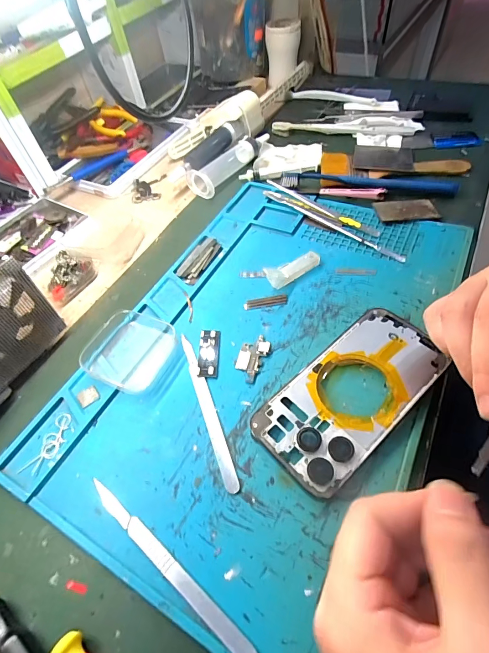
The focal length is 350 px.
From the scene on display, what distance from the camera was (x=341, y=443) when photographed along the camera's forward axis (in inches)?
8.75

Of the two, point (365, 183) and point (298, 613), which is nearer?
point (298, 613)

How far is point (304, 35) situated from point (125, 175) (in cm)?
39.7

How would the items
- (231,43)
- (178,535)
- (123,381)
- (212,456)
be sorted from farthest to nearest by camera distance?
(231,43), (123,381), (212,456), (178,535)

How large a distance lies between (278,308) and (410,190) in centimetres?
20.9

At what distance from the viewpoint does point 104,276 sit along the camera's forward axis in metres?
0.36

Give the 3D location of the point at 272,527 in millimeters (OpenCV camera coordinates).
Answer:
(17, 118, 207)

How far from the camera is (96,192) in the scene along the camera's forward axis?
17.71 inches

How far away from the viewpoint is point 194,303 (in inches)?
12.47

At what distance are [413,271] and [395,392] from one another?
0.426ft

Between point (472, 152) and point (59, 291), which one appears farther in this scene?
point (472, 152)

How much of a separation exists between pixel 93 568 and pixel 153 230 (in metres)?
0.32

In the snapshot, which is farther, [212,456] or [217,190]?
[217,190]

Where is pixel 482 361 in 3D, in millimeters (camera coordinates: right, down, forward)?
(118, 17, 175)

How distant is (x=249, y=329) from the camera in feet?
0.97

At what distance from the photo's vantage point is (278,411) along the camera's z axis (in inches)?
9.58

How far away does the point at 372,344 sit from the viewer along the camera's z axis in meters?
0.27

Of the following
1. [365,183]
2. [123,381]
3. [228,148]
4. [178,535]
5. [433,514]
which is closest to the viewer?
[433,514]

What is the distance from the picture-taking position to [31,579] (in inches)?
8.06

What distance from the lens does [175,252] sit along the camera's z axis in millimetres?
386

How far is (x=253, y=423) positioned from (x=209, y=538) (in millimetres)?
72

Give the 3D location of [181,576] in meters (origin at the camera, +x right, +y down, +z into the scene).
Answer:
(-0.035, 0.139, 0.196)

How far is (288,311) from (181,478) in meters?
0.16
